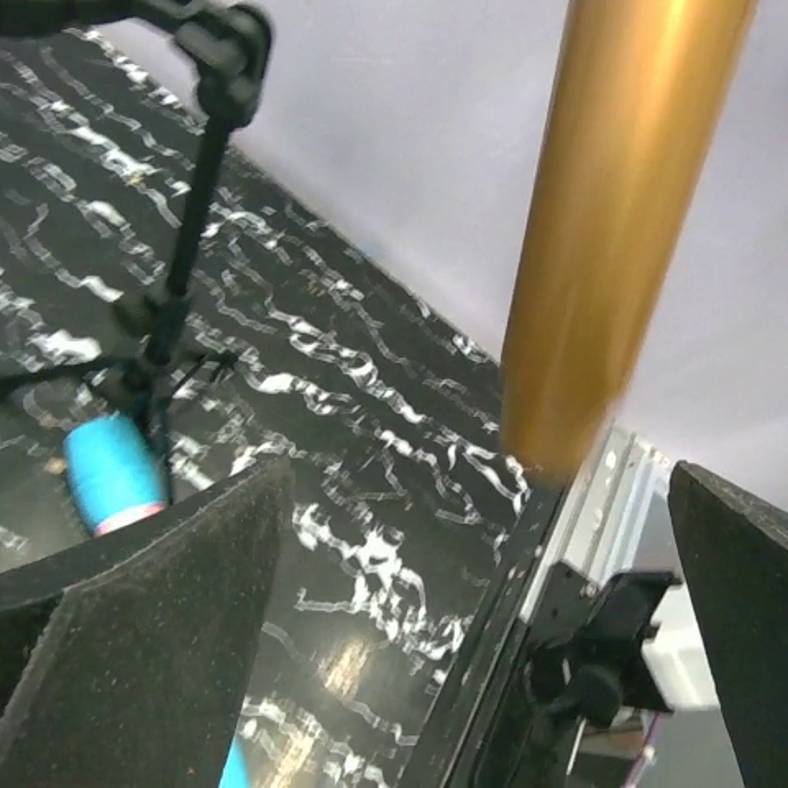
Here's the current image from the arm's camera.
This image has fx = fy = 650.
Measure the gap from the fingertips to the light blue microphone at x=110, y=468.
12.5in
